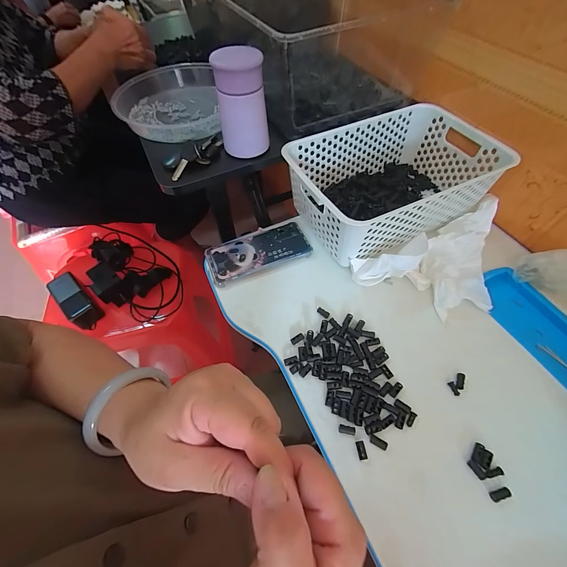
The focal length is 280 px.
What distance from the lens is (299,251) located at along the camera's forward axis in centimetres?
45.8

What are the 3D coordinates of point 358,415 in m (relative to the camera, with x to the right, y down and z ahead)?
(0.087, 0.154, 0.326)

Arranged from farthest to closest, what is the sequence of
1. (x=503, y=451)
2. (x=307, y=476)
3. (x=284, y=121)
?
(x=284, y=121), (x=503, y=451), (x=307, y=476)

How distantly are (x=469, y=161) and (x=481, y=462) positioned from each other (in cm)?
46.6

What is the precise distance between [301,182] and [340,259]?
0.13 metres

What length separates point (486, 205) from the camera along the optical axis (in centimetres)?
47.3

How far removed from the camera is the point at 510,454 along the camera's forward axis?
0.31m

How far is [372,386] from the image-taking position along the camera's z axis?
1.127 ft

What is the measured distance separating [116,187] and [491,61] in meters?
0.83

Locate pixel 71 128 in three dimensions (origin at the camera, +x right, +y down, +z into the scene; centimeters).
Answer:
(-38.7, -28.3, 51.2)

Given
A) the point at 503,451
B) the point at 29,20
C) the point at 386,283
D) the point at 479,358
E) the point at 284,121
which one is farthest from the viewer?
the point at 29,20

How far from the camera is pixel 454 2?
1.483ft

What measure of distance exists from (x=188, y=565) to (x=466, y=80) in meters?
0.77

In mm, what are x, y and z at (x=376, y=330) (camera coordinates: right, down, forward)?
(128, 65, 386)

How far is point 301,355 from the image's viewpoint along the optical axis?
0.37m

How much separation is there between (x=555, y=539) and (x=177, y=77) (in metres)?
0.91

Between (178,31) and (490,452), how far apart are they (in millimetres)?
1129

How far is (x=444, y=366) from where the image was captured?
36.2 cm

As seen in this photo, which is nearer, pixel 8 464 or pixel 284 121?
pixel 8 464

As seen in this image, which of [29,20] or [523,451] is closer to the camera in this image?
[523,451]

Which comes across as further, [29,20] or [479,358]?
[29,20]

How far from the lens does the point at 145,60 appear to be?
0.60m

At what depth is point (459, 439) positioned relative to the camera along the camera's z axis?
0.32 m
